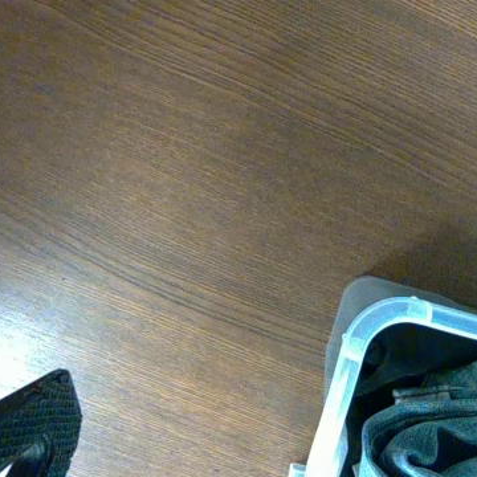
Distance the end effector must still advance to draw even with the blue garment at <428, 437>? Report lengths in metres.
0.075 metres
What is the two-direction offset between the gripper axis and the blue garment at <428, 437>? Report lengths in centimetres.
6.8 centimetres to the right and 10.8 centimetres down
